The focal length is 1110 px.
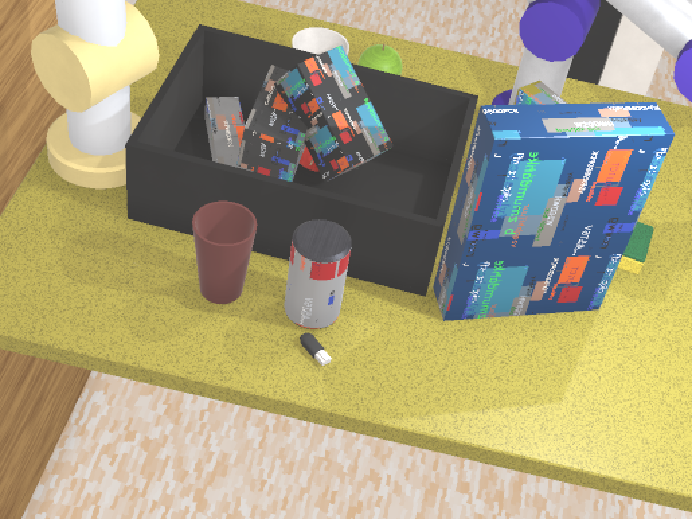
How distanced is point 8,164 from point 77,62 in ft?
0.961

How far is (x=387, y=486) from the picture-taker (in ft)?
6.782

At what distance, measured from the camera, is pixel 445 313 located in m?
1.318

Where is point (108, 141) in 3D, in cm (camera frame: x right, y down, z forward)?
(-29.4, -14.5, 139.2)

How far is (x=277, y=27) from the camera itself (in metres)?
1.699

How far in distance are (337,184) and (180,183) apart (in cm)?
23.7

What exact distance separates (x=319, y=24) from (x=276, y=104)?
0.413 meters

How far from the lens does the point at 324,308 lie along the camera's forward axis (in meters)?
1.267

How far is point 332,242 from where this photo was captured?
1.225 m

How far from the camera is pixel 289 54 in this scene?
4.796 ft

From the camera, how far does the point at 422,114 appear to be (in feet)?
4.844

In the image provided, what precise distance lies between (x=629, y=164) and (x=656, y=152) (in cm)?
3.1

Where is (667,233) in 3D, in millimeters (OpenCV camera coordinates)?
(436, -36, 1486)

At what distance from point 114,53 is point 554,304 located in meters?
0.600

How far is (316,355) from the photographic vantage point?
1258mm

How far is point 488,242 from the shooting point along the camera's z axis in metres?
1.237

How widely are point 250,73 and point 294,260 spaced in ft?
1.231

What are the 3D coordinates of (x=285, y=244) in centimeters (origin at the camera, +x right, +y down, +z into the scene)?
(-7.3, -1.9, 134.7)
